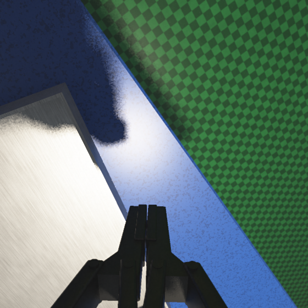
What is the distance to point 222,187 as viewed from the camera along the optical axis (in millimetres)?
1329

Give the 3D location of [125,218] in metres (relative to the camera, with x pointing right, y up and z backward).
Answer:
(-0.023, -0.053, -0.215)

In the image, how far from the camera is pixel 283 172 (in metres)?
1.383

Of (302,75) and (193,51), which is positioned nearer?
(193,51)

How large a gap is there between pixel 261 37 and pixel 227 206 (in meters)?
0.827

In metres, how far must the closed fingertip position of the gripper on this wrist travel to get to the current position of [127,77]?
0.101

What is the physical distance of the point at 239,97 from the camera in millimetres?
1131

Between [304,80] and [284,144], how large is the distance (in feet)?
1.017

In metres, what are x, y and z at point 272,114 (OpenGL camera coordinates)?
(0.547, 0.181, -1.209)

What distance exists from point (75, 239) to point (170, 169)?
0.109 metres

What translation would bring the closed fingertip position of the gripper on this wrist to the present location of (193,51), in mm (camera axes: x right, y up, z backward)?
(154, 430, -840)

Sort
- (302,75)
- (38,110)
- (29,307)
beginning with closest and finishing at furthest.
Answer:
(38,110) → (29,307) → (302,75)

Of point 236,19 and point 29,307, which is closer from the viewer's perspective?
point 29,307

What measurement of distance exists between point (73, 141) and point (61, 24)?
79 mm

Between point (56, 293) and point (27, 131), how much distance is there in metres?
0.173

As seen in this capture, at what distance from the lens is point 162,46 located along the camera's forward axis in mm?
966

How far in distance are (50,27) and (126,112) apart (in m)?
0.075

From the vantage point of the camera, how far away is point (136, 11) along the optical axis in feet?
2.943

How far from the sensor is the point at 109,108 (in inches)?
7.81

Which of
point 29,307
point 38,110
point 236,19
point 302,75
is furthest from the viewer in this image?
point 302,75

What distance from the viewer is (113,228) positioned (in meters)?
0.245

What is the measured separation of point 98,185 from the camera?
8.71 inches

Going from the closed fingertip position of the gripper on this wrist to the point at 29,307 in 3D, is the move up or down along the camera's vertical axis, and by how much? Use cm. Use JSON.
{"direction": "down", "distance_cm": 11.5}

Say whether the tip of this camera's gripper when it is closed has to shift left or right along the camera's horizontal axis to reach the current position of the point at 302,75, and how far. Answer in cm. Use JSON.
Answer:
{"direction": "right", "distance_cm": 66.2}

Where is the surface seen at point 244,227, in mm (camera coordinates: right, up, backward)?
(515, -415, -1492)

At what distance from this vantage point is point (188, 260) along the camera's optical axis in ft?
0.959

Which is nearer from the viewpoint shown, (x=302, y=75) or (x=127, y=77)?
(x=127, y=77)
